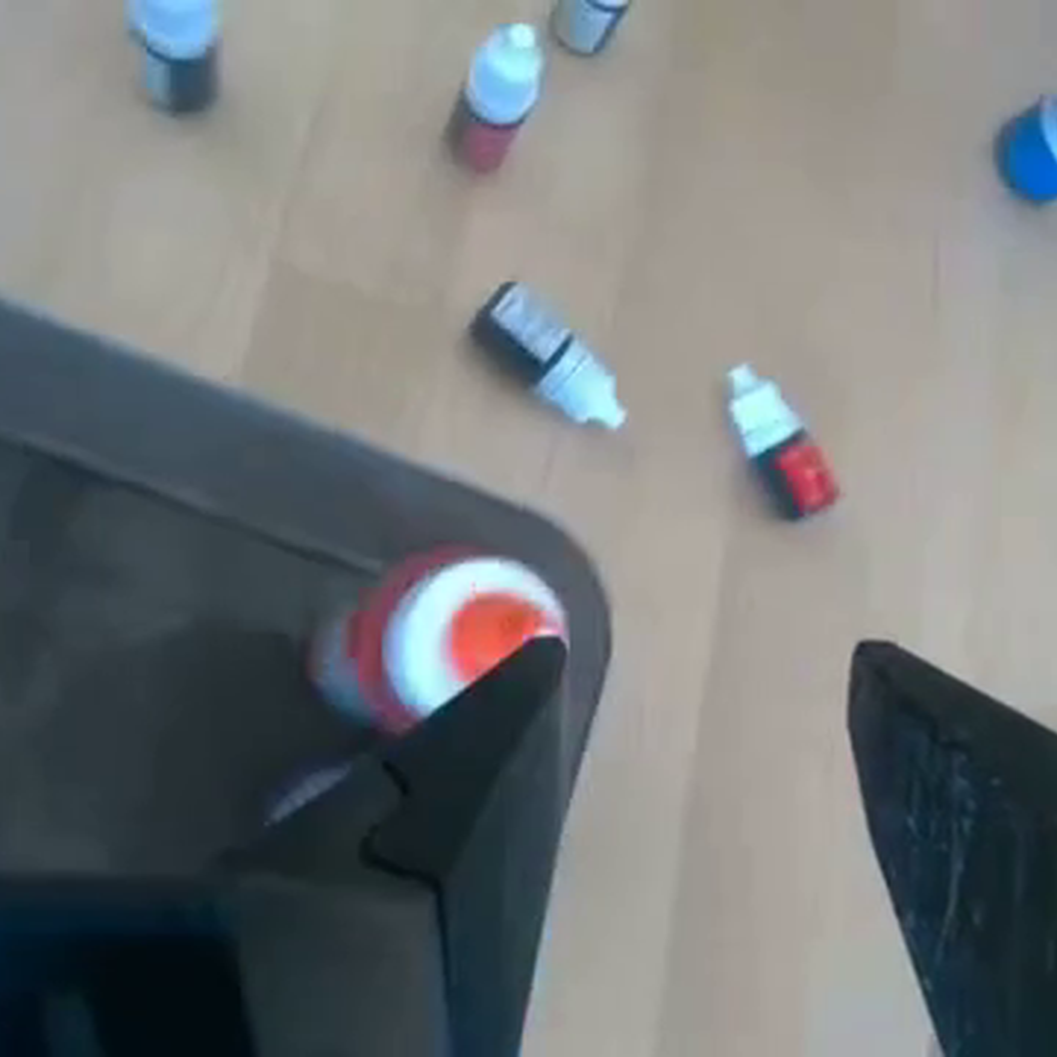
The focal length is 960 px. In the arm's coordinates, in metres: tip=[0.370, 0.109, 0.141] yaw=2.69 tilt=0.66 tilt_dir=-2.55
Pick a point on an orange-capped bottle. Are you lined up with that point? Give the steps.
Orange-capped bottle: at (436, 638)
Going straight down, the gripper lands at: (445, 706)
Gap right in the picture ≈ -0.022 m
Gap up in the picture ≈ 0.009 m
Picture right, in the arm's axes = (cos(yaw), sin(yaw)) = (cos(2.69), sin(2.69)) = (-0.900, 0.436)
Picture up, in the arm's axes = (-sin(yaw), cos(yaw)) = (-0.436, -0.900)
Move = gap right · picture right + gap up · picture up = -0.022 · (-0.900, 0.436) + 0.009 · (-0.436, -0.900) = (0.016, -0.018) m
New position = tip + move = (0.370, 0.109) + (0.016, -0.018) = (0.386, 0.091) m
Length of the move = √(0.016² + (-0.018)²) = 0.024 m
Lined up (within 0.02 m)? 0.024 ≥ 0.02, so no
